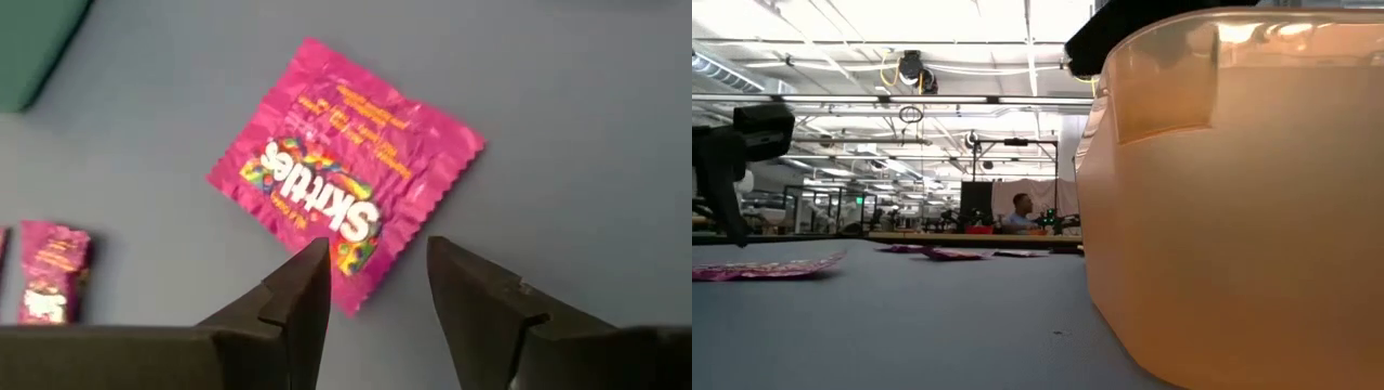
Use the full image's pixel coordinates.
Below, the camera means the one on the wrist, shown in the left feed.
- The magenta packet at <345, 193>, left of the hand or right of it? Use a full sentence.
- Measured against the claw, the magenta packet at <345, 193> lies left.
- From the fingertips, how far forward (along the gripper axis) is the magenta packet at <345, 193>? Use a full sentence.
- The remaining forward travel before the fingers are even with the magenta packet at <345, 193> is 0.8 in.
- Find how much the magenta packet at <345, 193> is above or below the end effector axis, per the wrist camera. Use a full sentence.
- In the wrist camera image, the vertical offset of the magenta packet at <345, 193> from the gripper's pointing line is 0.6 in up.
